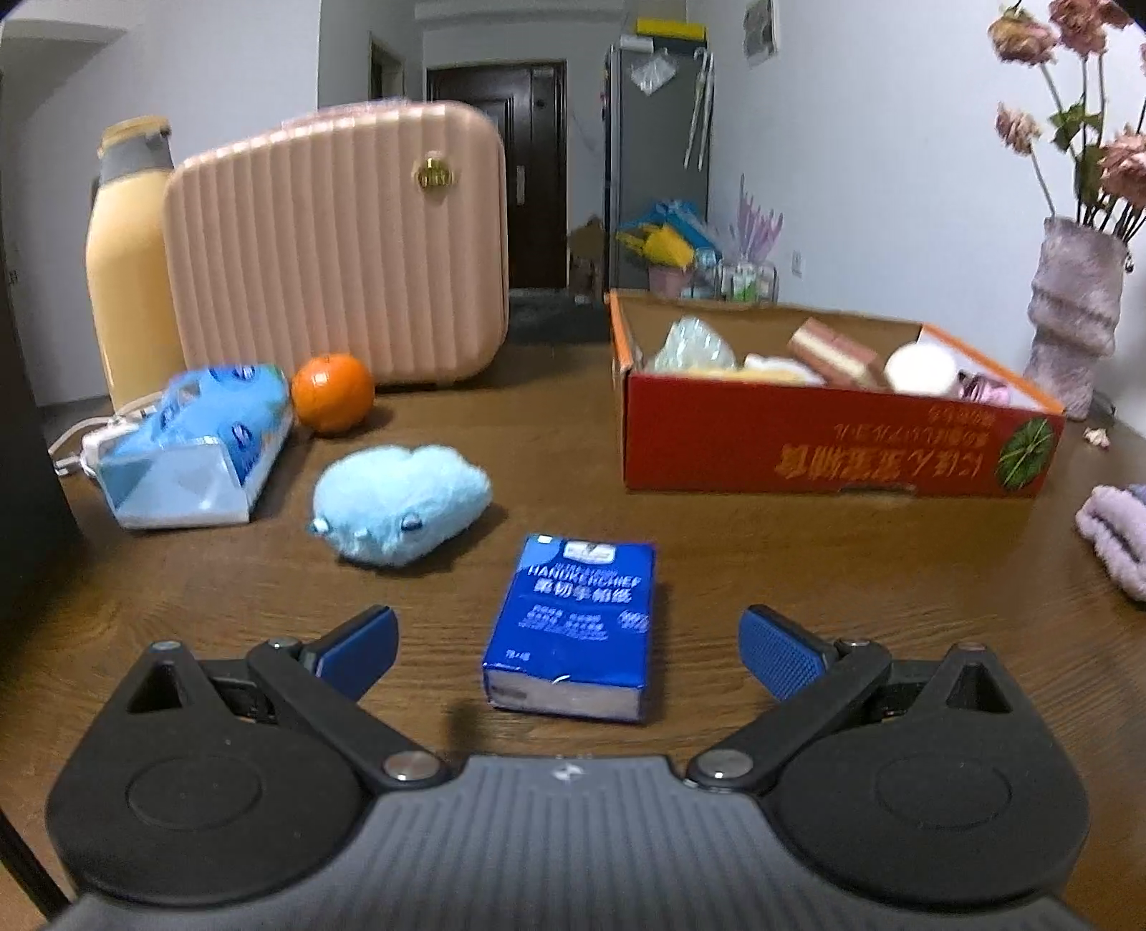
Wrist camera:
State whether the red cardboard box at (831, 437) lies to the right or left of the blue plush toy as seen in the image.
right
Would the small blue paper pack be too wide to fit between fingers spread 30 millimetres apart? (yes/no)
Yes
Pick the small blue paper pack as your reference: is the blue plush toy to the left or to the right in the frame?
left
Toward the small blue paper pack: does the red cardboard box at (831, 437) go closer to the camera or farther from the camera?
closer
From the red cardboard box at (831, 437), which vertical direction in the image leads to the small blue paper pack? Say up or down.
down
